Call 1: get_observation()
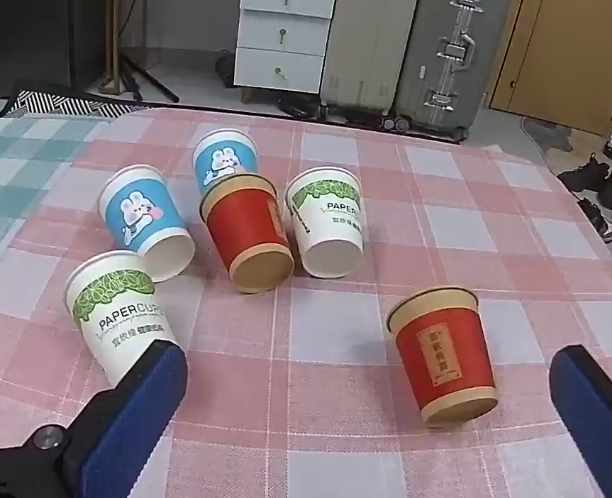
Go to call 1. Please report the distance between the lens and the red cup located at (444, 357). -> The camera sees the red cup located at (444, 357) at a depth of 0.284 meters.
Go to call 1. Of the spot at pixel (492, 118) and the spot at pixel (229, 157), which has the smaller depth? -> When the spot at pixel (492, 118) and the spot at pixel (229, 157) are compared by distance to the camera, the closer is the spot at pixel (229, 157).
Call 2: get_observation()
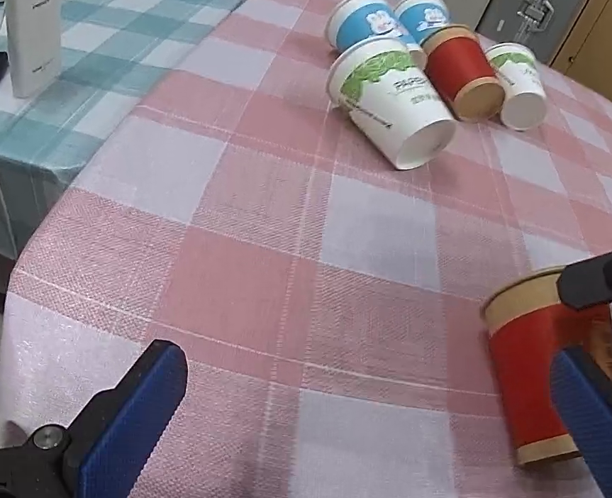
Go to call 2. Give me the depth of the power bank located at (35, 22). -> The power bank located at (35, 22) sits 0.345 meters from the camera.
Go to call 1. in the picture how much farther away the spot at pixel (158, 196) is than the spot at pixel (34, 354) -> Measured from the camera, the spot at pixel (158, 196) sits behind the spot at pixel (34, 354) by 0.073 meters.
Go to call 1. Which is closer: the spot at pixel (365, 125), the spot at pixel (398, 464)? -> Looking at the spot at pixel (365, 125) and the spot at pixel (398, 464), the camera sits closer to the spot at pixel (398, 464).
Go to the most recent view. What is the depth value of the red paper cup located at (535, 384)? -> The depth at the red paper cup located at (535, 384) is 0.178 meters.
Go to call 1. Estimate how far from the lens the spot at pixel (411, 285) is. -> From where the picture was taken, the spot at pixel (411, 285) is about 0.415 meters away.
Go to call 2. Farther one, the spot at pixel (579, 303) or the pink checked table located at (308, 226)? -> Of the spot at pixel (579, 303) and the pink checked table located at (308, 226), the one with the larger depth is the pink checked table located at (308, 226).
